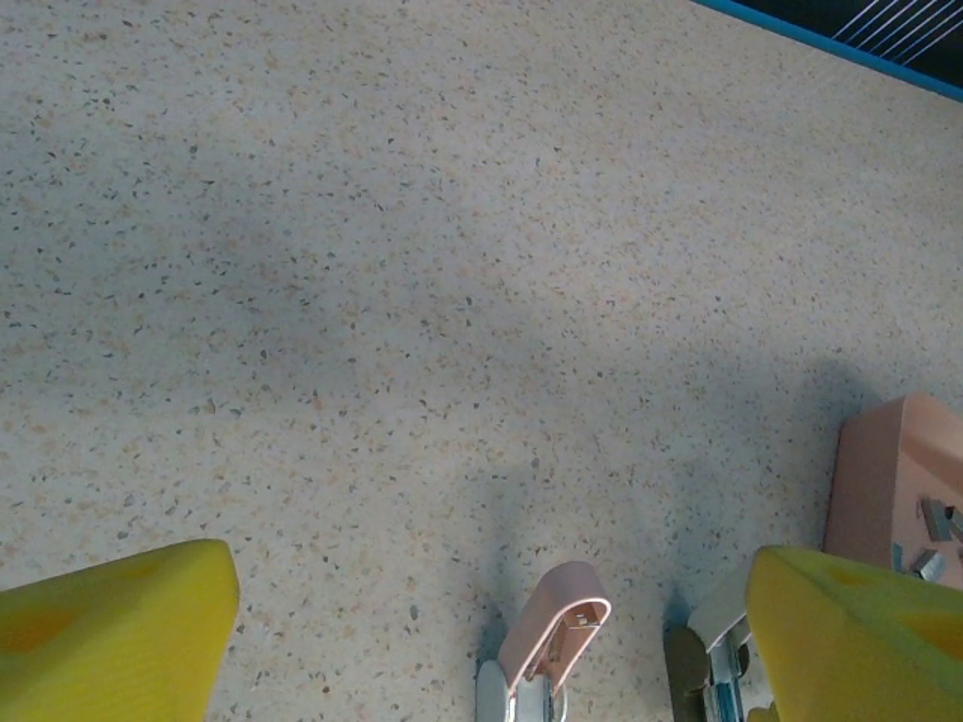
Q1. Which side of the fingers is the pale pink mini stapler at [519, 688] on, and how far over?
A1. right by 0.5 inches

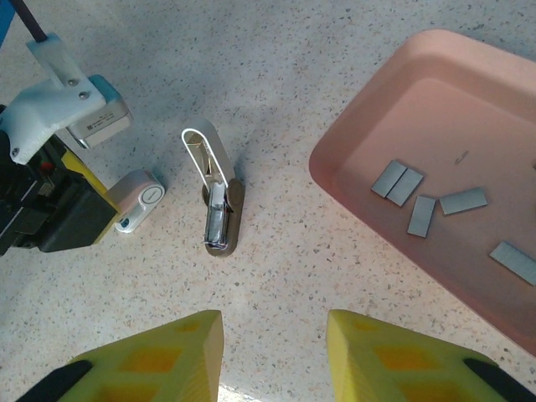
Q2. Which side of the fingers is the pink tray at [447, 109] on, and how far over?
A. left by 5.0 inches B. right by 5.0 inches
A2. B

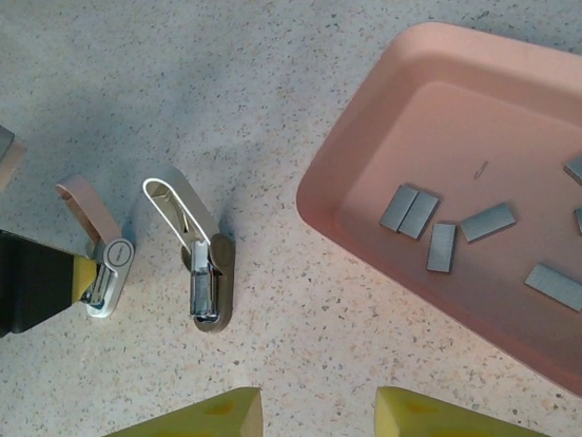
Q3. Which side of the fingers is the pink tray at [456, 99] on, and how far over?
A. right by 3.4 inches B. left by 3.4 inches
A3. A

